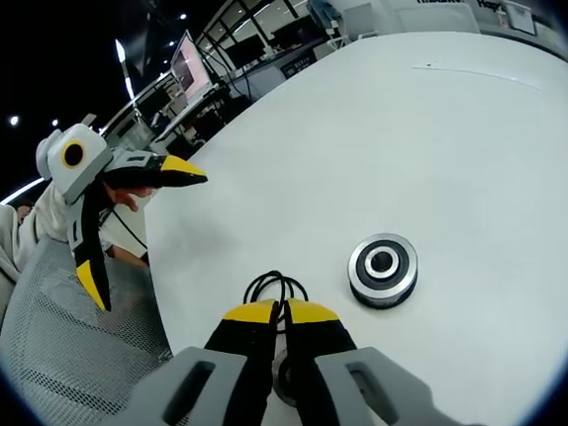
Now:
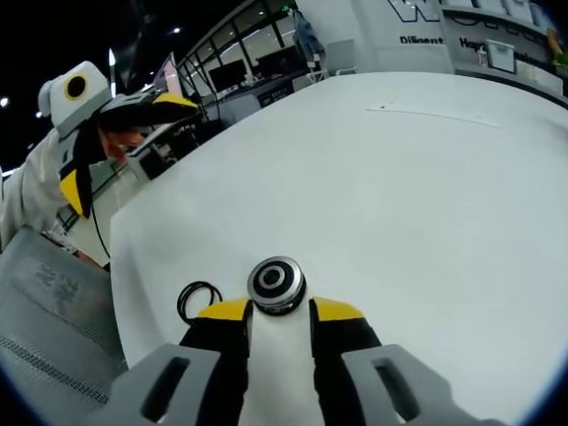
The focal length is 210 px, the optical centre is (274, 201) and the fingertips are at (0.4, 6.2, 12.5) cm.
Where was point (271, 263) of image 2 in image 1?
[377, 243]
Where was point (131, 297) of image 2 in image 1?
[177, 295]
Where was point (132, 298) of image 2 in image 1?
[178, 298]
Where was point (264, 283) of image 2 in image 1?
[372, 269]
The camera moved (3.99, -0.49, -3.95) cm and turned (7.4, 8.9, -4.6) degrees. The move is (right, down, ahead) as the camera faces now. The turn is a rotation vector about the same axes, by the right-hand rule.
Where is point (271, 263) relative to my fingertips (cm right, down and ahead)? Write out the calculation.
Match in image 1: (377, 243)
Lens distortion: too large to triangulate
Estimated depth ≈ 15.3 cm
Right of the camera ≈ -0.2 cm
Down from the camera ≈ 4.7 cm
Offset = (right, down, depth) − fingertips = (-0.2, 4.7, 15.3) − (0.4, 6.2, 12.5) = (-0.6, -1.5, 2.8) cm
Between the fingers? no
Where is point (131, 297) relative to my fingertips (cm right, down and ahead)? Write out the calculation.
Match in image 1: (177, 295)
Lens distortion: too large to triangulate
Estimated depth ≈ 19.7 cm
Right of the camera ≈ -18.0 cm
Down from the camera ≈ 12.1 cm
Offset = (right, down, depth) − fingertips = (-18.0, 12.1, 19.7) − (0.4, 6.2, 12.5) = (-18.4, 5.9, 7.2) cm
Between the fingers? no
